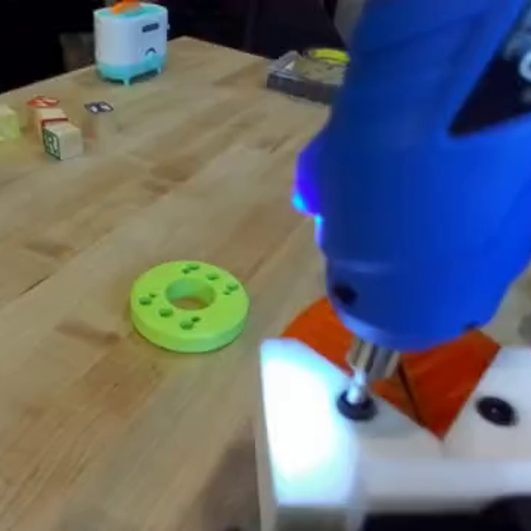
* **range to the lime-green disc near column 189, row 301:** 42.3 cm
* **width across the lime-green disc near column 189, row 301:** 8.6 cm
